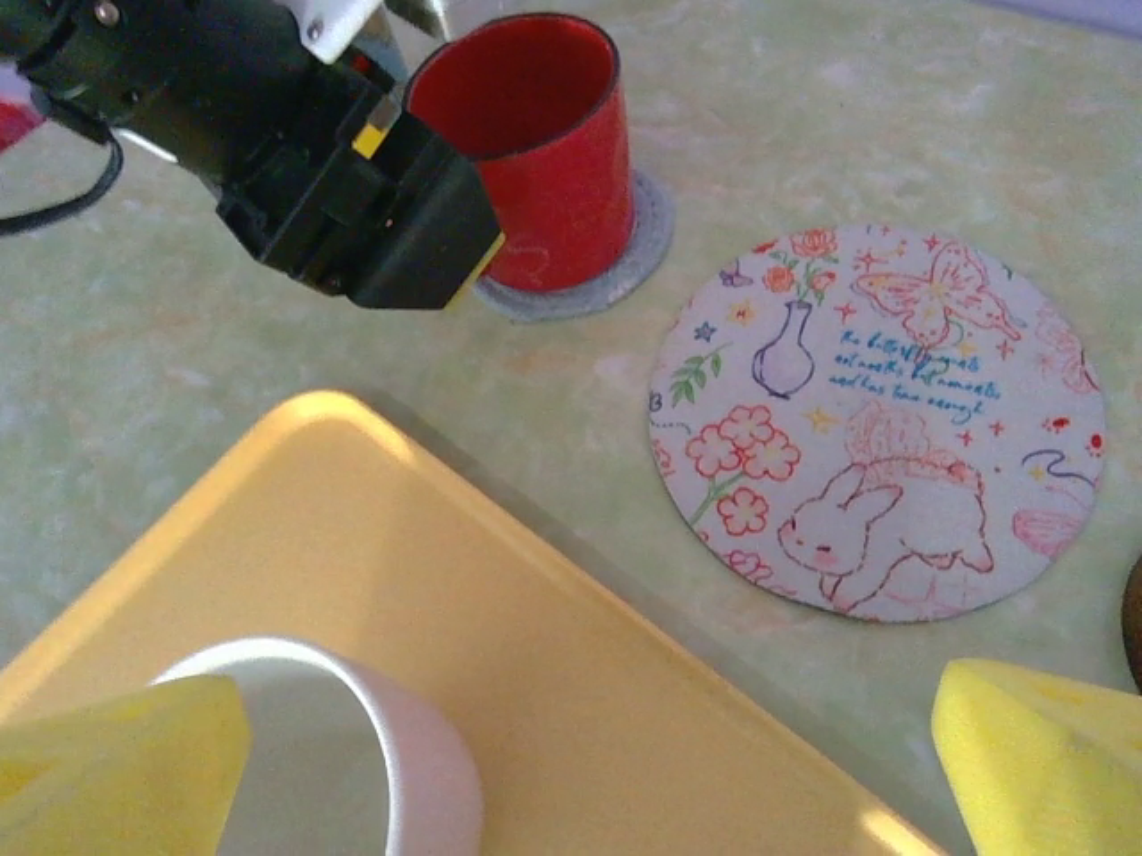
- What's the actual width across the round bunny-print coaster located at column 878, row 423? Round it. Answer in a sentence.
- It's about 17 centimeters across.
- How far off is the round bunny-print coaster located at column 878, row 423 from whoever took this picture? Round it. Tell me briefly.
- About 27 centimeters from the camera.
